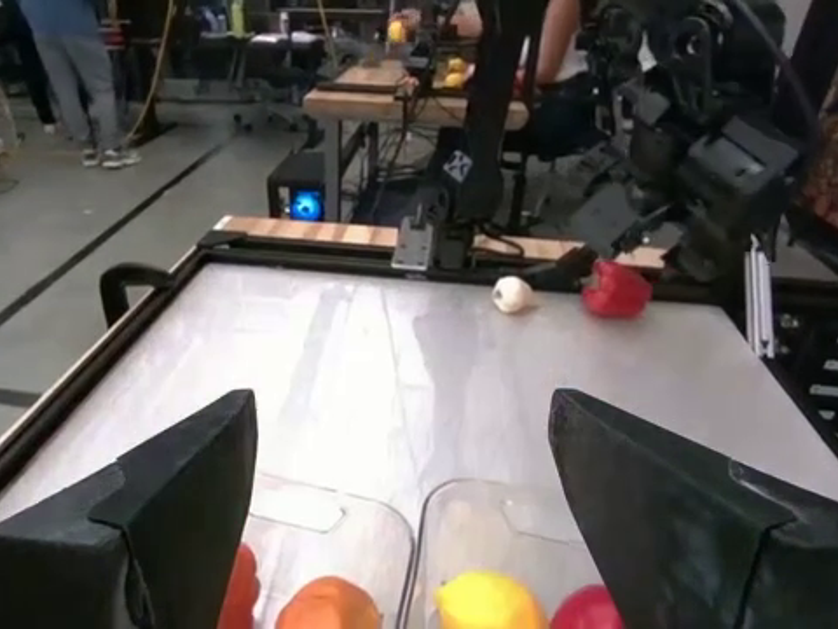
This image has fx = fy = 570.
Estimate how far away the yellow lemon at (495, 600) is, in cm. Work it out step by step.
Physical span ≈ 6.0 cm
Edge pixels: (437, 600), (535, 600)
Span in pixels = 535 - 437 = 98 px
Depth = focal length × physical span / span in pixels = 570 × 6.0 / 98 = 34.9 cm
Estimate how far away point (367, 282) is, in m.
0.798
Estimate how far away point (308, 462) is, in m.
0.505
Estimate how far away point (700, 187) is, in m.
0.441
